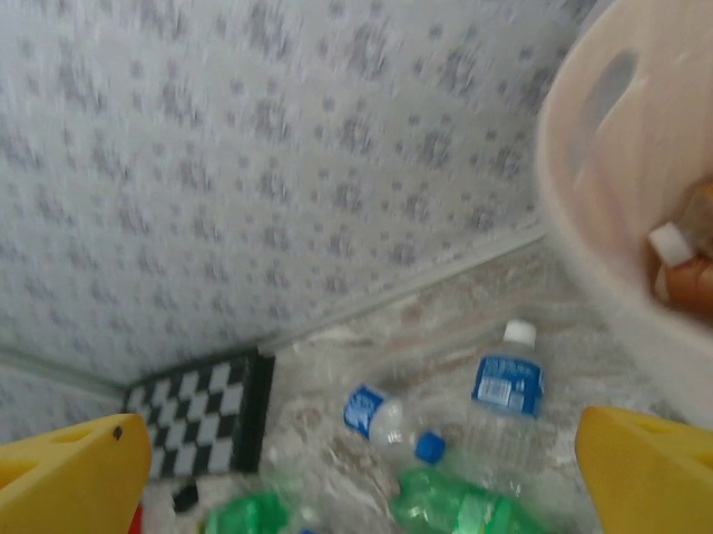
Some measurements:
What's the distance from my viewpoint to the white cap located at (670, 241)?

Roughly 31.6 cm.

Do we move right or left to line up with the white cap located at (670, 241)?

Right.

